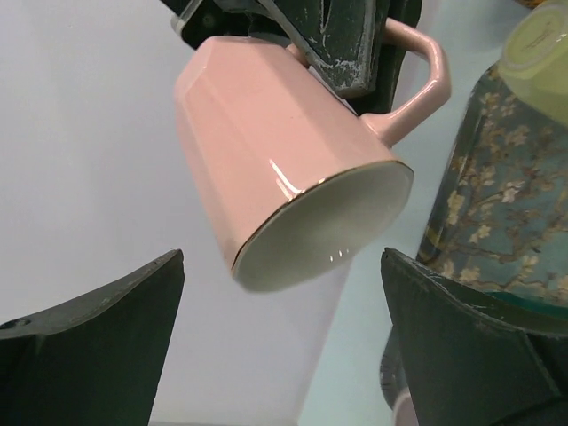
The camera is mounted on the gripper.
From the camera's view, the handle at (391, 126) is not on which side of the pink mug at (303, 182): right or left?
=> left
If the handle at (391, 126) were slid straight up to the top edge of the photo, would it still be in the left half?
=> no
